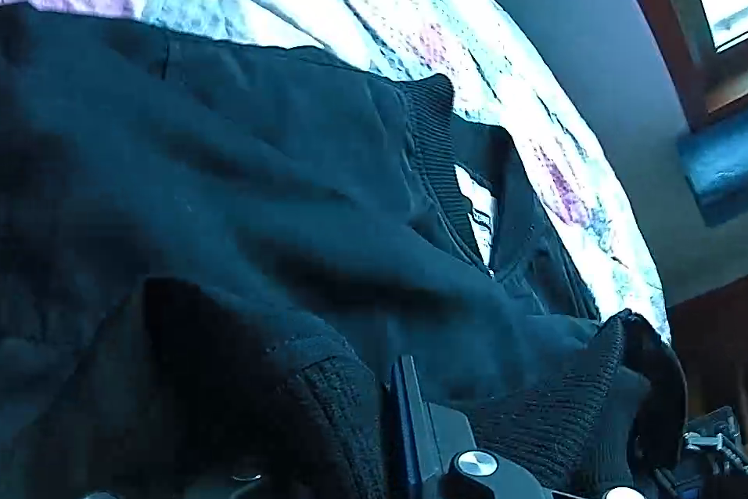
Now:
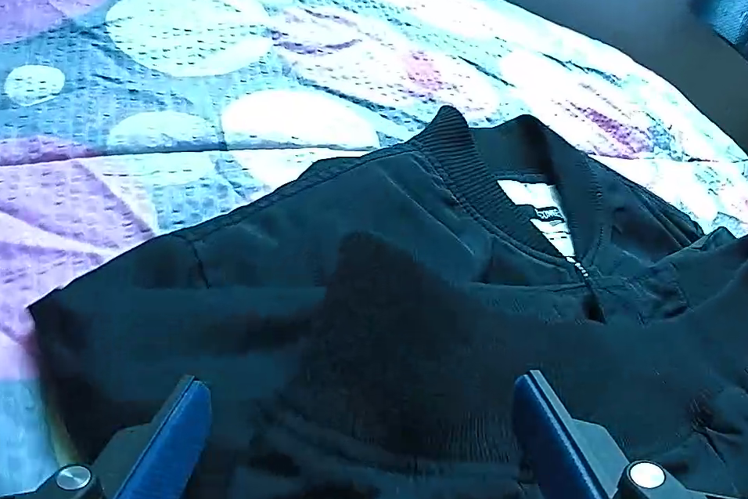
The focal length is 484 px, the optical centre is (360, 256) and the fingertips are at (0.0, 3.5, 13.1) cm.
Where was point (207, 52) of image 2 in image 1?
out of view
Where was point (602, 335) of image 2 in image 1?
[489, 343]
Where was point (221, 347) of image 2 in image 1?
[151, 141]
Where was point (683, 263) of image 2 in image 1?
[578, 329]
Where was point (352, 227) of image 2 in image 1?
[319, 115]
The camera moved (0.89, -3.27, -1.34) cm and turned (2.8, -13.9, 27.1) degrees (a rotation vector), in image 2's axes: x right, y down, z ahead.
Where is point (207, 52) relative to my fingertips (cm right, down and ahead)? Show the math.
In image 1: out of view, so can't triangulate
Depth: about 26.7 cm
Right of the camera: about -9.4 cm
Down from the camera: about -12.5 cm
Offset = (right, down, depth) - fingertips = (-9.4, -12.5, 26.7) - (0.0, 3.5, 13.1) = (-9.4, -16.0, 13.6) cm
Would the fingertips close on that exact spot? no
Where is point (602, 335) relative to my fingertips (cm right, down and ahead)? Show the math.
In image 1: (489, 343)
Lens distortion: too large to triangulate
Depth: about 20.4 cm
Right of the camera: about 11.4 cm
Down from the camera: about 3.7 cm
Offset = (right, down, depth) - fingertips = (11.4, 3.7, 20.4) - (0.0, 3.5, 13.1) = (11.4, 0.2, 7.3) cm
Would the fingertips close on that exact spot? no
